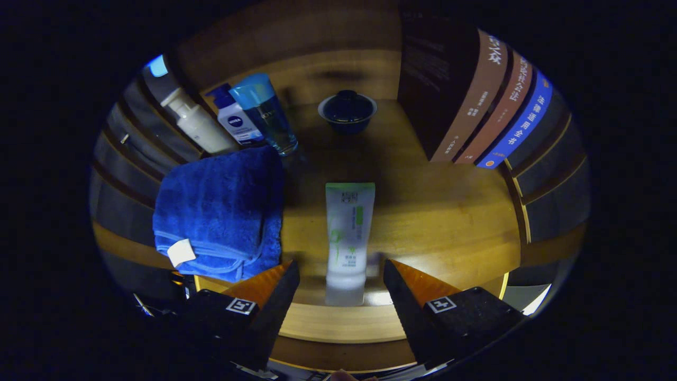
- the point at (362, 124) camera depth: 8.0 inches
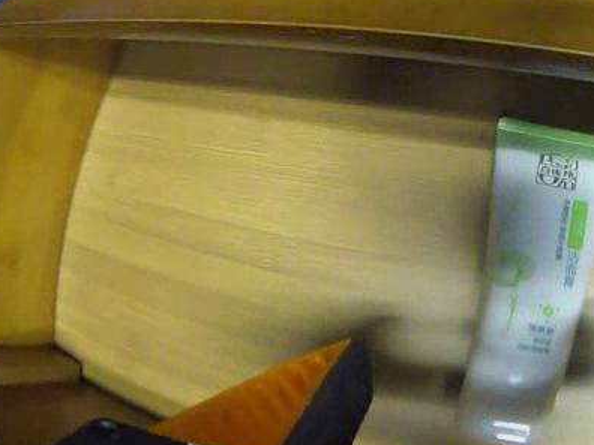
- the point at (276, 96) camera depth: 8.8 inches
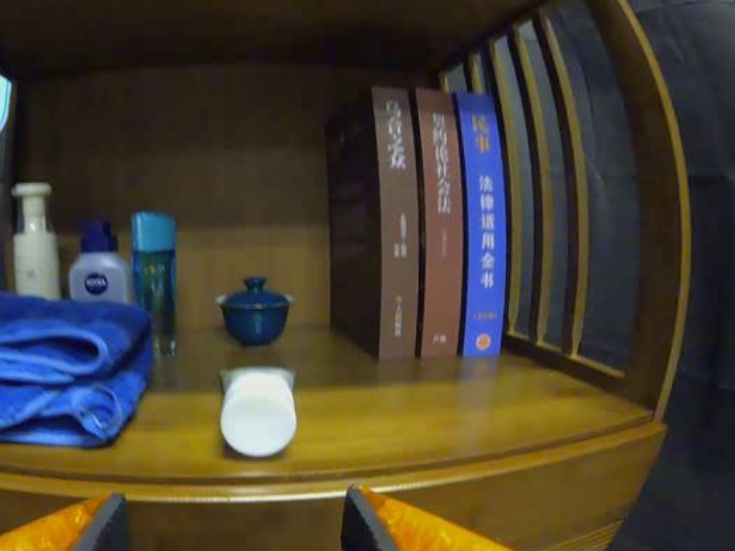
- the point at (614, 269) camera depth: 33.0 inches
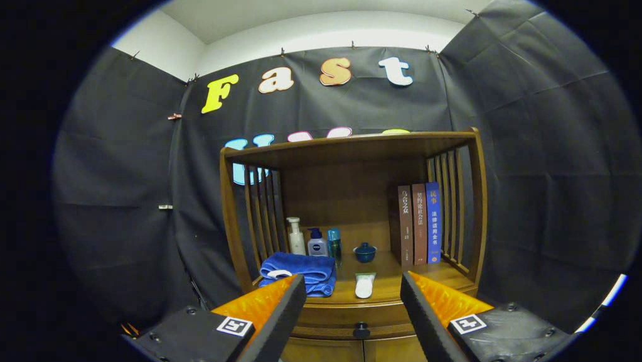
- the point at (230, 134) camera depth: 45.1 inches
